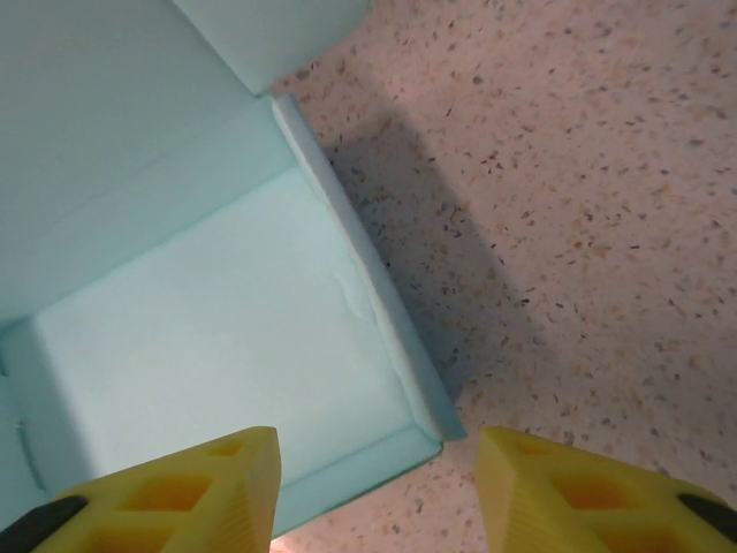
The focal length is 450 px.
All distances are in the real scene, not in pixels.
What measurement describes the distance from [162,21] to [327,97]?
0.083m

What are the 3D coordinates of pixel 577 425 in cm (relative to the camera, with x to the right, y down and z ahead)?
(6.5, 4.5, 14.0)

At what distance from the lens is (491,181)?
0.494 ft

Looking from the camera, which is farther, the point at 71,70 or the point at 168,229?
the point at 168,229

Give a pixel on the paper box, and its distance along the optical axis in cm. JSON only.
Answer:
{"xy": [207, 323], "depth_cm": 16.1}

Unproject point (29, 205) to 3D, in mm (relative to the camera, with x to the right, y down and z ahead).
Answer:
(-88, -20, 115)

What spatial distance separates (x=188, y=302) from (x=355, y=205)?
7.0 cm

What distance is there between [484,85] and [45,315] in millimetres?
184

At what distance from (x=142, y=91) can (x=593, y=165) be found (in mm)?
132

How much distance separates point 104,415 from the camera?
0.165 m

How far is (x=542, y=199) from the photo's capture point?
0.147 meters

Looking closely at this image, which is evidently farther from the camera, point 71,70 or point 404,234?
point 404,234

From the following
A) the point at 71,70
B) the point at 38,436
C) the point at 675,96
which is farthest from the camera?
the point at 38,436

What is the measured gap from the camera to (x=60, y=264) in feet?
0.487

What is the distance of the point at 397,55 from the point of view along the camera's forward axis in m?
0.160

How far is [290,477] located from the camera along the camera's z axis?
0.495 feet

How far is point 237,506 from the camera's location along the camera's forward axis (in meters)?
0.068

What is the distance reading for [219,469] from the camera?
0.072 metres
